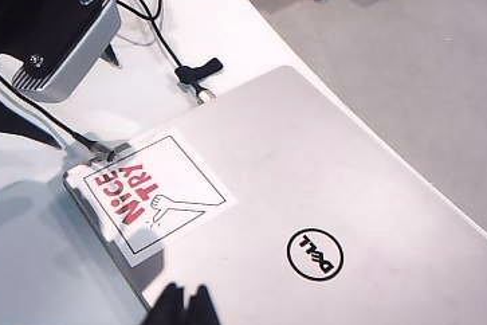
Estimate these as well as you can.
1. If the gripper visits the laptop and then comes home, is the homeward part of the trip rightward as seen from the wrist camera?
no
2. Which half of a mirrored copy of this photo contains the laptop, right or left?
left
